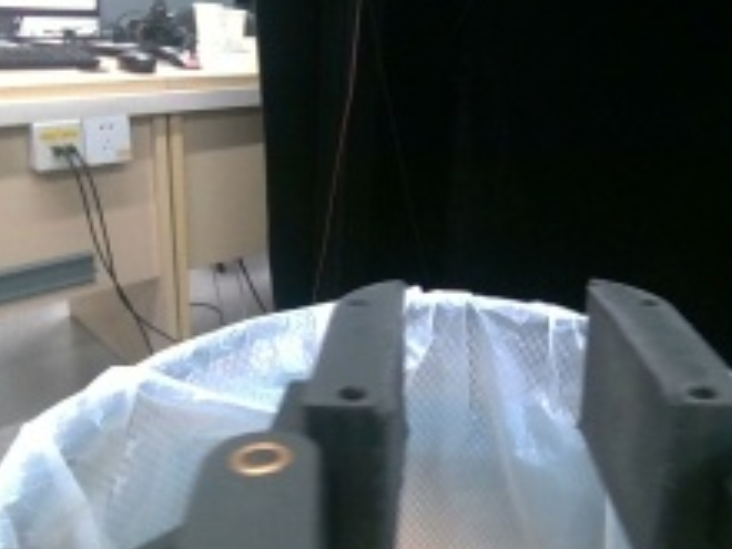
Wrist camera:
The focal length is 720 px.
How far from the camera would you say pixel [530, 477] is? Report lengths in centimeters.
approximately 27.6 cm

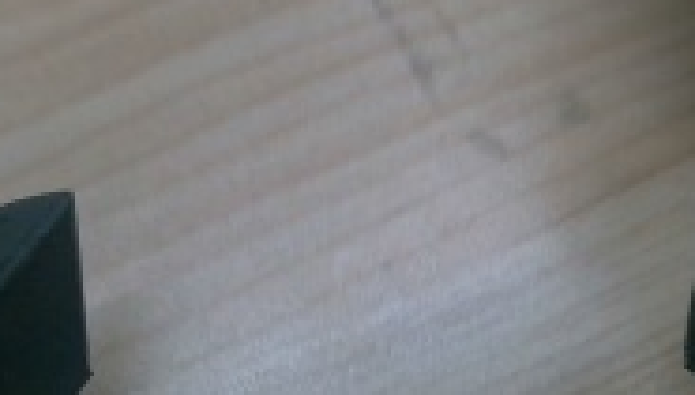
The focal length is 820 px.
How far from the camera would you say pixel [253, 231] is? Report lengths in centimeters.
approximately 12.4 cm

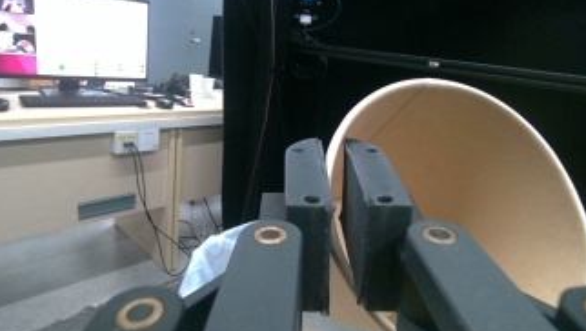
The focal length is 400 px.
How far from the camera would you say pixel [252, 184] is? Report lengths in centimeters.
approximately 152.9 cm

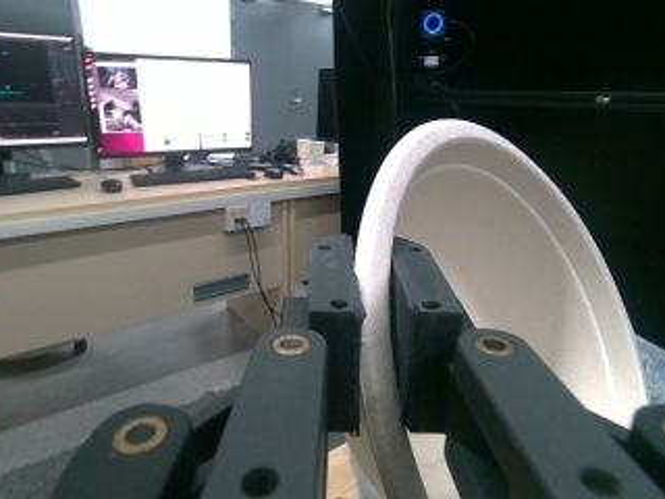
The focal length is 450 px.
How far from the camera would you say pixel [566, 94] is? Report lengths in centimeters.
approximately 107.8 cm

